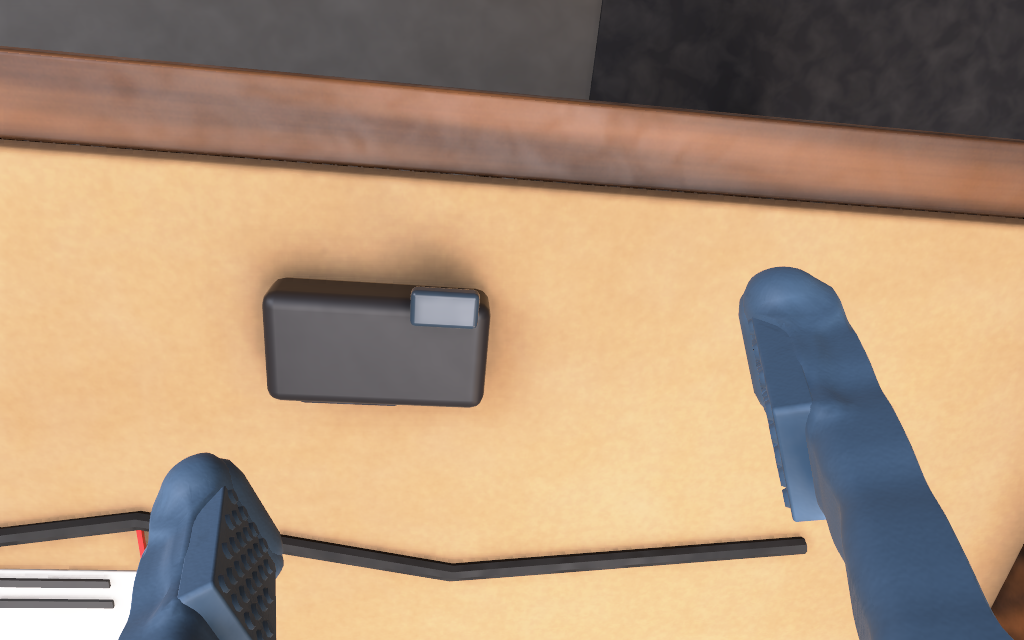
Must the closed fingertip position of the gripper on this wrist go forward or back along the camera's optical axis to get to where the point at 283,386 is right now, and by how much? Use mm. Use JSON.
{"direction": "forward", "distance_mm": 222}

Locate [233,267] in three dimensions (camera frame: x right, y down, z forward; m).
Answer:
(-0.153, -0.029, 0.363)

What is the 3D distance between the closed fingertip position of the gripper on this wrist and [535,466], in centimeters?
30.8

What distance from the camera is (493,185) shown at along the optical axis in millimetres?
358

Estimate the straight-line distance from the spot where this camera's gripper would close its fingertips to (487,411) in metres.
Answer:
0.281

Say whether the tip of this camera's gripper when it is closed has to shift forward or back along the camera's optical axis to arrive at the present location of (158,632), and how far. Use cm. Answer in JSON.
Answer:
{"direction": "back", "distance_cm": 4.0}

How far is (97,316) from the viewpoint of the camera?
1.207 feet

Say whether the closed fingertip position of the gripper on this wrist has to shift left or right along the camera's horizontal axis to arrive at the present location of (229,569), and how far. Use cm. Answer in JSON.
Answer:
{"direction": "left", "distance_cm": 4.2}

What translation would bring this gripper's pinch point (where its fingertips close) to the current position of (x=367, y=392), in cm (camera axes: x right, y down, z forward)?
(-7.6, 1.9, 22.8)

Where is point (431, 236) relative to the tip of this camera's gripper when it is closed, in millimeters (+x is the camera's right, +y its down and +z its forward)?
(-41, -66, 230)

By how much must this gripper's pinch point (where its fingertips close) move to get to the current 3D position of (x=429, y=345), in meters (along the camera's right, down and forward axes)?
(-0.041, -0.007, 0.219)

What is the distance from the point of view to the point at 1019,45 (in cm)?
107.3

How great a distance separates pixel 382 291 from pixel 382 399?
60 millimetres

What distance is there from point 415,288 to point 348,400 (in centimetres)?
7.9

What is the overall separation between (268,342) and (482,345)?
113 mm

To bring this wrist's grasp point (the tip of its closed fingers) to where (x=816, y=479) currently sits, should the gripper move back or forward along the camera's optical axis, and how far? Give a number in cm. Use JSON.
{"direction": "back", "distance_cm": 4.1}

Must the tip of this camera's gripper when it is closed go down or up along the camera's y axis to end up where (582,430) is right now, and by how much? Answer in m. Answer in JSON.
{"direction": "down", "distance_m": 0.051}

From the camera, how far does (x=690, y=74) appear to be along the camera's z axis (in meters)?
1.052

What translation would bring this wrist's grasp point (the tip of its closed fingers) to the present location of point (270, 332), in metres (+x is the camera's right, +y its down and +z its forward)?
(-0.123, -0.014, 0.210)

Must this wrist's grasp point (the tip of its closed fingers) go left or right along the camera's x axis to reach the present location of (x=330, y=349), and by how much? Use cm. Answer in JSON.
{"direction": "left", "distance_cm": 9.3}
